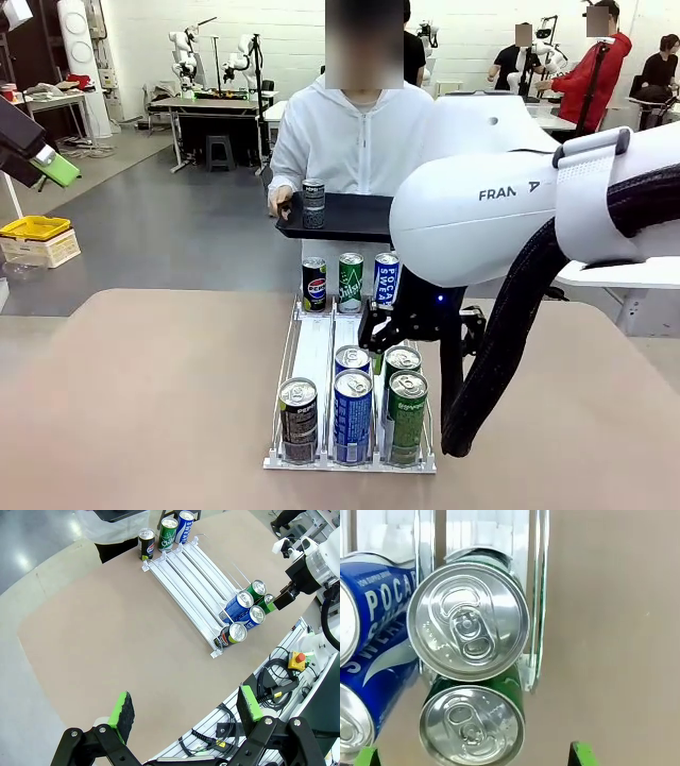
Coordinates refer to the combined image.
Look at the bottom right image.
Farther one, the spot at pixel [603, 620] or the upright green can at [471, 725]? Answer: My answer is the spot at pixel [603, 620].
Farther one, the spot at pixel [564, 555] or the spot at pixel [480, 619]? Answer: My answer is the spot at pixel [564, 555].
Farther one, the spot at pixel [477, 765] or the spot at pixel [551, 700]? Answer: My answer is the spot at pixel [551, 700].
